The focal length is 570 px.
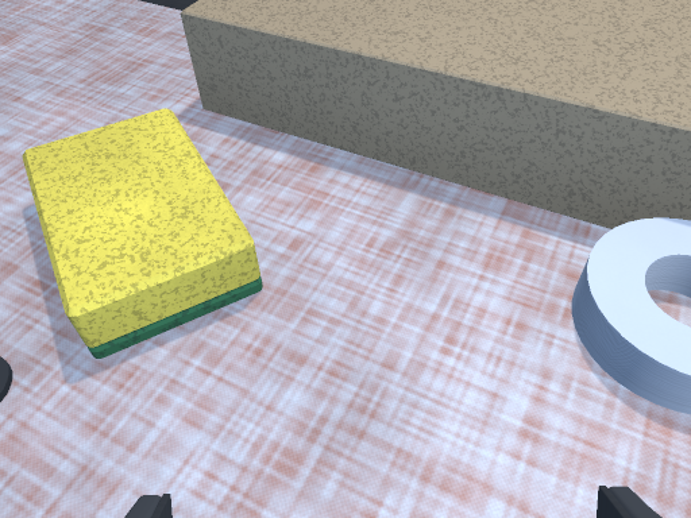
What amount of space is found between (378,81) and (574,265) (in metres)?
0.11

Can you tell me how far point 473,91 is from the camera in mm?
214

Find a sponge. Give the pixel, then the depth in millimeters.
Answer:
[138, 231], 195 millimeters

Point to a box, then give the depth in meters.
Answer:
(471, 92), 0.215 meters

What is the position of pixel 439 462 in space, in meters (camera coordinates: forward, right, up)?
(0.166, 0.027, -0.059)

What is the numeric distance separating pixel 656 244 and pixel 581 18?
4.23 inches

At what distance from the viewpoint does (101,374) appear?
18.8 cm

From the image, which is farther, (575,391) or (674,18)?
(674,18)

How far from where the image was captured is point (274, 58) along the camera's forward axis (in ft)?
0.81

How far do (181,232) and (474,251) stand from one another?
0.11 meters

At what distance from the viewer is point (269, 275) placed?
216 mm

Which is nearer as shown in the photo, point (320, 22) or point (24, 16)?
point (320, 22)

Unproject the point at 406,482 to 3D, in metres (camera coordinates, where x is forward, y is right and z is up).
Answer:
(0.162, 0.018, -0.064)

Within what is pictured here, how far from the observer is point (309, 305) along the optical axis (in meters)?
0.21

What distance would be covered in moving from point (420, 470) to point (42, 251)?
0.17 m

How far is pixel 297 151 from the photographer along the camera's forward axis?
26.7 cm

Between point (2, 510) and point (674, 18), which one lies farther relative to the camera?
point (674, 18)

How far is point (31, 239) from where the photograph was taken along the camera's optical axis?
0.761ft

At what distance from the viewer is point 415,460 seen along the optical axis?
166 mm
